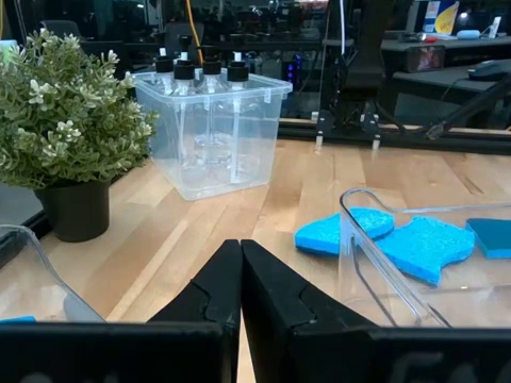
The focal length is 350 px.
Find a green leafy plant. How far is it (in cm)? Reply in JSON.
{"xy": [54, 133], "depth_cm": 29.9}
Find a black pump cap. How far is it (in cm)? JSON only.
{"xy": [185, 68], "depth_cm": 49.5}
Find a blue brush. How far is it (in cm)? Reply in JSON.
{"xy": [317, 235], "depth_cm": 35.7}
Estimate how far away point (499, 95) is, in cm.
61.7
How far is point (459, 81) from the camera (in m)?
0.981
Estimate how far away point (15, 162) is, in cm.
30.8
